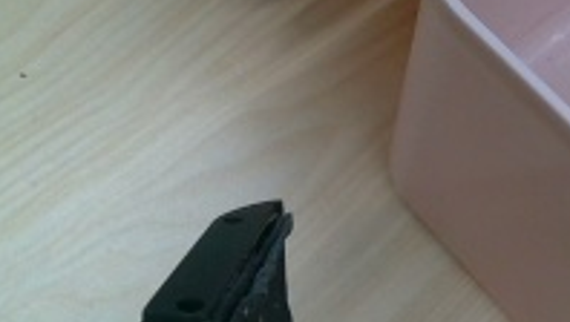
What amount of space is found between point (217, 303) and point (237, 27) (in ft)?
0.722

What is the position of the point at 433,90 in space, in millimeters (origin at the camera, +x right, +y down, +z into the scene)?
(39, -18, 161)

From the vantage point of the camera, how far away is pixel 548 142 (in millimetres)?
127

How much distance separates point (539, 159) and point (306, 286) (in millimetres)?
120

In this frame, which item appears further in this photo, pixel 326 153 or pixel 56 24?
pixel 56 24

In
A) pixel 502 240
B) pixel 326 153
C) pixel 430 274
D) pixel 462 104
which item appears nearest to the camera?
pixel 462 104

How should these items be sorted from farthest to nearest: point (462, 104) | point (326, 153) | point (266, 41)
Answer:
1. point (266, 41)
2. point (326, 153)
3. point (462, 104)

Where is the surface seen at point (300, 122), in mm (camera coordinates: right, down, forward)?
(8, -16, 261)

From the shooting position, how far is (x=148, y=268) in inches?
9.44

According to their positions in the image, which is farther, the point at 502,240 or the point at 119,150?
the point at 119,150

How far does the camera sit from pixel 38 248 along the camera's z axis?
0.805 ft

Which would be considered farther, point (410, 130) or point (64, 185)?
point (64, 185)

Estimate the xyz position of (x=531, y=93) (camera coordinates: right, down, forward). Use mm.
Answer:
(50, -14, 122)

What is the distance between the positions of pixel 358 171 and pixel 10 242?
0.131 m

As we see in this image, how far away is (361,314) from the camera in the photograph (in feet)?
0.749

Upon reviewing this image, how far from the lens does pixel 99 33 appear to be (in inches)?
11.07

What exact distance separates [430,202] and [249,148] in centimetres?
7.9

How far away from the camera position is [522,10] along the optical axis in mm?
259

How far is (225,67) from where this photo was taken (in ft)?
0.893

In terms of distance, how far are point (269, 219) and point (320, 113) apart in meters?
0.173

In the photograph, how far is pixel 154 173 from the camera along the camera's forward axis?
25.5 centimetres

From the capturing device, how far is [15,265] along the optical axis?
243mm

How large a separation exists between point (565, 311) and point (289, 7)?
17.5 cm
